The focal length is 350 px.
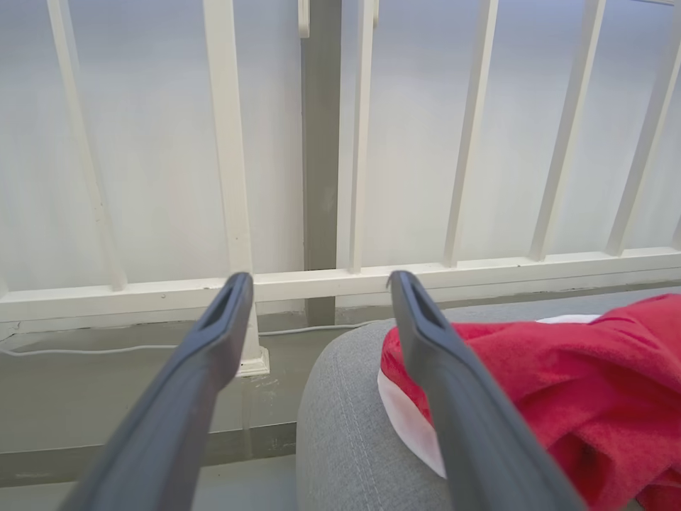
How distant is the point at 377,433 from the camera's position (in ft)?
0.79

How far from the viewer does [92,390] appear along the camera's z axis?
0.57m

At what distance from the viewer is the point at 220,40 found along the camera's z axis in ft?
1.45

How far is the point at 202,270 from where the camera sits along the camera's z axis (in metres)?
0.81

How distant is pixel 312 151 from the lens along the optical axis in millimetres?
710

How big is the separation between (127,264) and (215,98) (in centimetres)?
49.6

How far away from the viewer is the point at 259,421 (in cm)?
53.7

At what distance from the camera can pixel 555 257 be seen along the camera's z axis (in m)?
0.72

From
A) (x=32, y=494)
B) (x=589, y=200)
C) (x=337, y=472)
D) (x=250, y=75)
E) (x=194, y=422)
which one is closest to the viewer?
(x=194, y=422)

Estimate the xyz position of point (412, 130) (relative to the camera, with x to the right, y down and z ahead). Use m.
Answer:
(0.160, -0.280, 0.796)

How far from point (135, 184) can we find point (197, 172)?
13.6 centimetres

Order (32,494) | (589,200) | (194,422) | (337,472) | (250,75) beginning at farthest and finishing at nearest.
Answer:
(589,200) > (250,75) > (32,494) > (337,472) > (194,422)

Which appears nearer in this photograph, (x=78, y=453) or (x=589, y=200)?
(x=78, y=453)

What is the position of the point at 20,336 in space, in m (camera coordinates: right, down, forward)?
(-0.744, 0.189, 0.724)

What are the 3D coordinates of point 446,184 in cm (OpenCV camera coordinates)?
(25.3, -17.1, 86.2)

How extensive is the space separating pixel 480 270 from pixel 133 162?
0.73 meters

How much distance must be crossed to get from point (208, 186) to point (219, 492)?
1.882 feet

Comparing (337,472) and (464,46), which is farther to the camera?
(464,46)

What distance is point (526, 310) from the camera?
0.36 m

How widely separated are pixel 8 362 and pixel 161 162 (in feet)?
1.68

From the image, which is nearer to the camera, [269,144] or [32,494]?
[32,494]

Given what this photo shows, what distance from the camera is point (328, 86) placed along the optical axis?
0.67m

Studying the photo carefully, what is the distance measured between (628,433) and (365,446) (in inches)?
5.92
